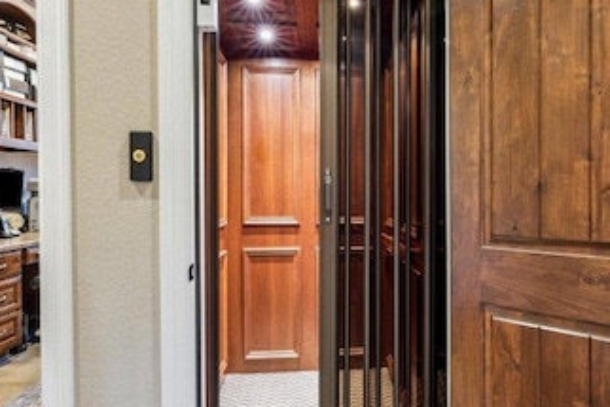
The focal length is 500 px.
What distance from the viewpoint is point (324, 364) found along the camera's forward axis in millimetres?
2060

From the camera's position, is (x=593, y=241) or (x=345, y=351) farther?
(x=345, y=351)

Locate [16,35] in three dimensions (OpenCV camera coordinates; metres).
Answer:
(-2.33, -1.39, 4.49)

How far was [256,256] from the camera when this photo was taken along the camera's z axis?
346 centimetres

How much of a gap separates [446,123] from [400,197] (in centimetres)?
42

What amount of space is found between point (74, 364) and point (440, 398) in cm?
134

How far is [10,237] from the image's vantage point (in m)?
4.10

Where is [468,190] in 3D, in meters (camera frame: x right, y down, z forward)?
(0.56, -0.04, 1.63)

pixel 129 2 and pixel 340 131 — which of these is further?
pixel 340 131

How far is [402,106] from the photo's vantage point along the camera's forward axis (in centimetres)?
204

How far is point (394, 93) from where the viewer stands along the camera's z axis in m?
2.03

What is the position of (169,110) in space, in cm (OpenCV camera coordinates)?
(-42, -30, 168)

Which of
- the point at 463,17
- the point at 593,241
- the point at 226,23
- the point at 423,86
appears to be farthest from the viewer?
the point at 226,23

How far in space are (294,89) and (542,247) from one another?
2291 mm

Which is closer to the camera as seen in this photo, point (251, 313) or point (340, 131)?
point (340, 131)

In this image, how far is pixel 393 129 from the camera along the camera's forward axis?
2066mm

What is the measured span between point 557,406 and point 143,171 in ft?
4.84

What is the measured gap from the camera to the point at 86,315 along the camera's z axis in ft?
5.67

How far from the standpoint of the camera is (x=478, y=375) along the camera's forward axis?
5.34ft

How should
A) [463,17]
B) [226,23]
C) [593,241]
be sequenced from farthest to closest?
1. [226,23]
2. [463,17]
3. [593,241]

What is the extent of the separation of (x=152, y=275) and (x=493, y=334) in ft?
3.70

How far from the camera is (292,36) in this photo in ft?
10.2

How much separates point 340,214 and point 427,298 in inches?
19.0
